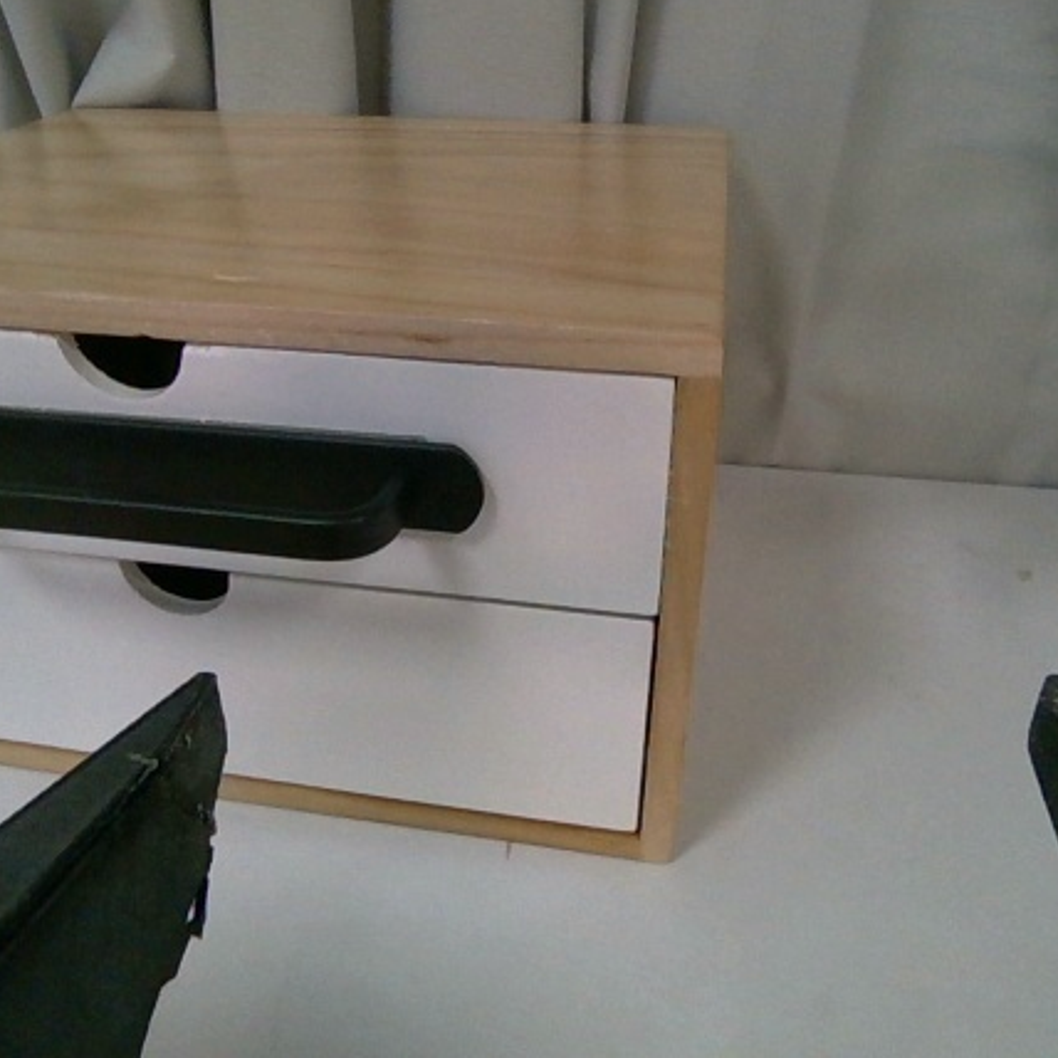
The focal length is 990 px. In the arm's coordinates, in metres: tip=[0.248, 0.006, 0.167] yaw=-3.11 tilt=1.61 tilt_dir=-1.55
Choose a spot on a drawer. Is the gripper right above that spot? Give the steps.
Drawer: at (564, 478)
Going straight down, the gripper lands: below the picture
Gap right in the picture ≈ 0.001 m
Gap up in the picture ≈ 0.168 m
Picture right, in the arm's axes = (cos(yaw), sin(yaw)) = (cos(-3.11), sin(-3.11)) = (-1.000, -0.032)
Picture up, in the arm's axes = (-sin(yaw), cos(yaw)) = (0.032, -1.000)
Move = gap right × picture right + gap up × picture up = 0.001 × (-1.000, -0.032) + 0.168 × (0.032, -1.000) = (0.004, -0.168) m
Target = tip + move = (0.248, 0.006) + (0.004, -0.168) = (0.252, -0.162) m
Distance to move = √(0.004² + (-0.168)²) = 0.168 m
Lined up (within 0.02 m)? 0.168 ≥ 0.02, so no
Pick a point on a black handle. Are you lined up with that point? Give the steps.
Black handle: at (159, 478)
Going straight down, the gripper lands: below the picture
Gap right in the picture ≈ -0.116 m
Gap up in the picture ≈ 0.177 m
Picture right, in the arm's axes = (cos(yaw), sin(yaw)) = (cos(-3.11), sin(-3.11)) = (-1.000, -0.032)
Picture up, in the arm's axes = (-sin(yaw), cos(yaw)) = (0.032, -1.000)
Move = gap right × picture right + gap up × picture up = -0.116 × (-1.000, -0.032) + 0.177 × (0.032, -1.000) = (0.122, -0.173) m
Target = tip + move = (0.248, 0.006) + (0.122, -0.173) = (0.370, -0.167) m
Distance to move = √(0.122² + (-0.173)²) = 0.212 m
Lined up (within 0.02 m)? 0.212 ≥ 0.02, so no
